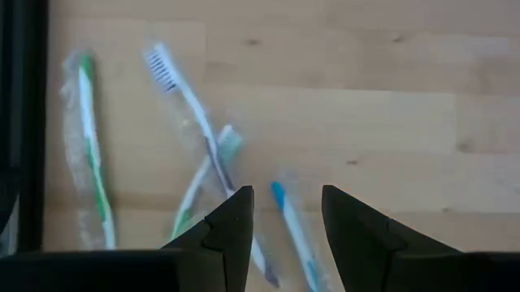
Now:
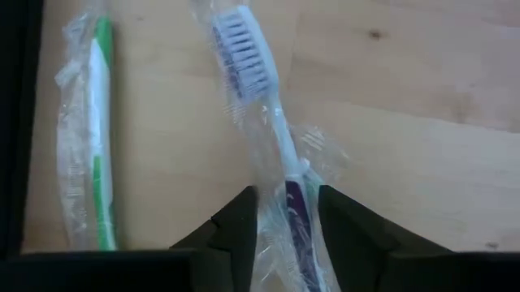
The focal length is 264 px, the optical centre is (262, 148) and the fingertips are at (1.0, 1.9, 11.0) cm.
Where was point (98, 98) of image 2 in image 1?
[87, 104]
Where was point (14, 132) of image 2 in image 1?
[35, 127]
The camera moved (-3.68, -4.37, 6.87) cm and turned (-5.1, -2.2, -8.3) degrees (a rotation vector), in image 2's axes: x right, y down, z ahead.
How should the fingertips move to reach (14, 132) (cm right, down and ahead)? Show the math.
Match in image 1: (35, 127)
Lens distortion: small
With the camera's turn undone = (35, 127) rotated by (5.1, 2.2, 8.3) degrees = (55, 73)
Parallax in y = 73 − 132 = -59 px
Pixels from centre = 73 − 148 = -75 px
Depth = (focal length × move down − pixels from centre × move ahead) ÷ parallax = (264 × (-4.37) − (-75) × 6.87) ÷ (-59) = (-1153.68 − (-515.25)) ÷ (-59) = -638.43 ÷ (-59) = 10.8 cm
Right of the camera ≈ -10.3 cm
Down from the camera ≈ -0.7 cm
Offset = (right, down, depth) − fingertips = (-10.3, -0.7, 10.8) − (1.0, 1.9, 11.0) = (-11.3, -2.6, -0.2) cm
Between the fingers? no
